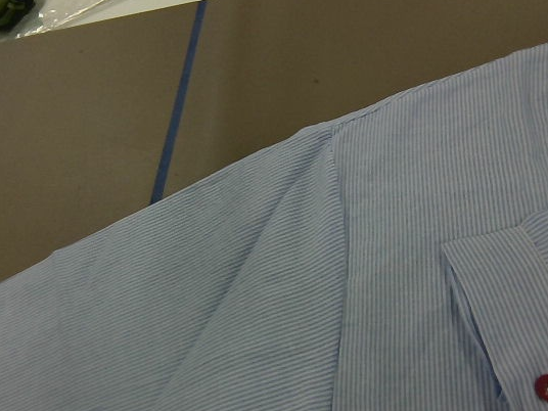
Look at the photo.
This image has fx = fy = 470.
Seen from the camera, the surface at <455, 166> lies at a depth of 12.3 in.
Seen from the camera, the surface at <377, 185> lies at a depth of 12.9 in.
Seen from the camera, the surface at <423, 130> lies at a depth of 13.1 in.
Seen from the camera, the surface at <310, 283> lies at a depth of 12.3 in.
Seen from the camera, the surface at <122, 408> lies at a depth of 12.7 in.
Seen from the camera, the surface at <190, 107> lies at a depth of 16.6 in.
